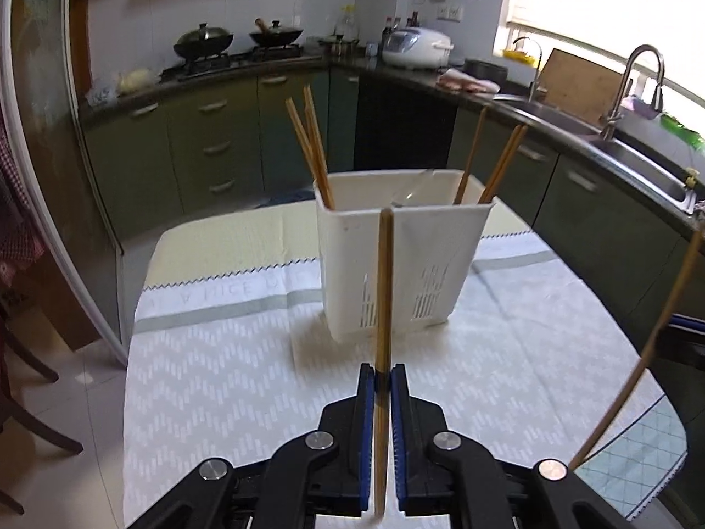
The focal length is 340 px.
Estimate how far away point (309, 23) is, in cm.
164.2
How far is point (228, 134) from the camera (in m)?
1.41
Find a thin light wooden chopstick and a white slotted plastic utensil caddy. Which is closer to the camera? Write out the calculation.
Thin light wooden chopstick: pixel (665, 315), depth ≈ 12.8 cm
White slotted plastic utensil caddy: pixel (436, 235), depth ≈ 26.8 cm
Comparison: 12.8 < 26.8
Answer: thin light wooden chopstick
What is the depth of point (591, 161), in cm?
71.8
